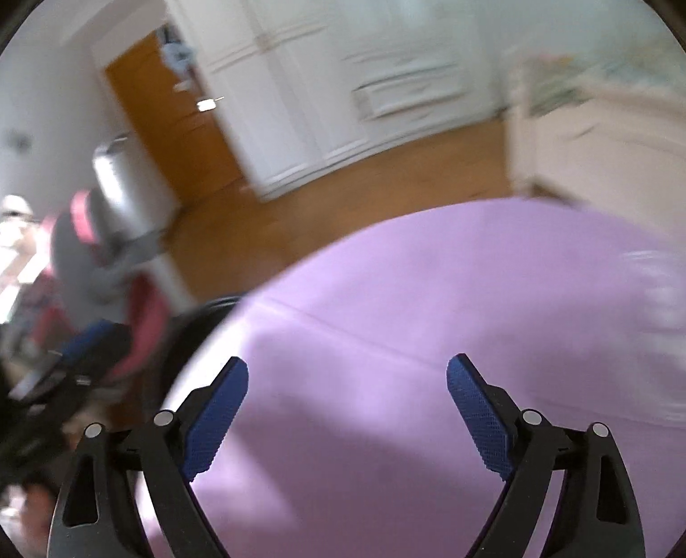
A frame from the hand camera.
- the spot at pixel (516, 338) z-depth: 15.8 centimeters
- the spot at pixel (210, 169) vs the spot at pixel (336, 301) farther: The spot at pixel (210, 169)
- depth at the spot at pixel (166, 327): 72.8 centimeters
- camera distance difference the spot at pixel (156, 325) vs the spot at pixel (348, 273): 43.4 centimeters
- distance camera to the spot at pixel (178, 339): 45.5 centimeters
